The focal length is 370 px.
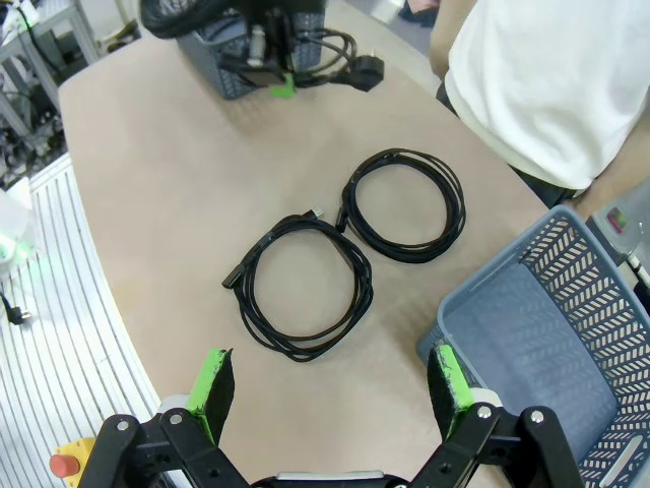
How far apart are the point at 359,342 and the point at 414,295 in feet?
0.297

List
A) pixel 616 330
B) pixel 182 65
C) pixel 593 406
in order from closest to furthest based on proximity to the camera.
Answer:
1. pixel 616 330
2. pixel 593 406
3. pixel 182 65

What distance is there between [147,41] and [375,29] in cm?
196.8

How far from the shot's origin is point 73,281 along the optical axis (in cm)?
58.6

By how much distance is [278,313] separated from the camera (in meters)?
0.428

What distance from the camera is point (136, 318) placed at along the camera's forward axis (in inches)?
16.56

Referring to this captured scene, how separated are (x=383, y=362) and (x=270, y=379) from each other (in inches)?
5.10

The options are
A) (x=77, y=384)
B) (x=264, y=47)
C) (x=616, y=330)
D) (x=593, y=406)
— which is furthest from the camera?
(x=77, y=384)

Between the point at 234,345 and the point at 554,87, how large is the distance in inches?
21.24

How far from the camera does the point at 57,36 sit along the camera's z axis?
1.555 m

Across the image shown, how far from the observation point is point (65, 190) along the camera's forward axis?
26.52 inches

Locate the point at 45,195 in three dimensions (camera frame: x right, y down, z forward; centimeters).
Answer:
(-65.0, -13.0, 67.2)

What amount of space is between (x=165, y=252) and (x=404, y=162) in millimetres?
361

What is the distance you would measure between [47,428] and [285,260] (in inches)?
21.24

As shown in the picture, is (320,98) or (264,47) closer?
(264,47)

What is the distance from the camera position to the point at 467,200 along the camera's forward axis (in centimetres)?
50.0

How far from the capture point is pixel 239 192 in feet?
1.639

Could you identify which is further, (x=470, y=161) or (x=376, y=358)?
(x=470, y=161)

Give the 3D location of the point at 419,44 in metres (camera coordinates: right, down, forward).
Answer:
(0.646, -1.418, 2.187)

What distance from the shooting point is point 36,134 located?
5.010 feet

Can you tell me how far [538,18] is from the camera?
364mm

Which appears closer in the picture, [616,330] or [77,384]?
[616,330]

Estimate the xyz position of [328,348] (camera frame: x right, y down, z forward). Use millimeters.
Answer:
(3, 106, 395)
